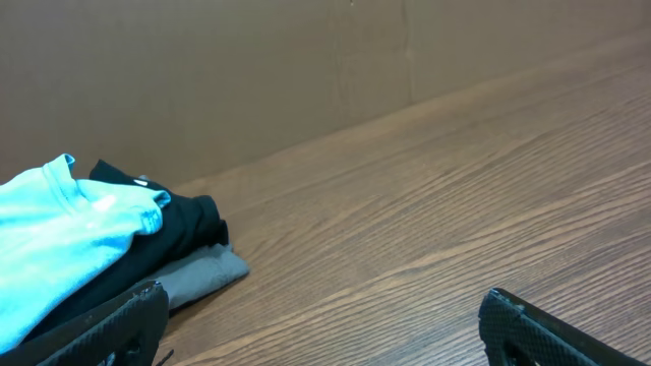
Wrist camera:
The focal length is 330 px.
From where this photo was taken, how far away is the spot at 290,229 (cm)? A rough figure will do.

42 cm

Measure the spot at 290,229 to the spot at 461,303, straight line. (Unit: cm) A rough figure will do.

22 cm

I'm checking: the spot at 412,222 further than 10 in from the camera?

yes

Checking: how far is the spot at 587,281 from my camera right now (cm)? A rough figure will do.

27 cm

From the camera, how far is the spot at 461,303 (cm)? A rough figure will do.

28 cm

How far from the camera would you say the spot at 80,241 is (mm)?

275 mm

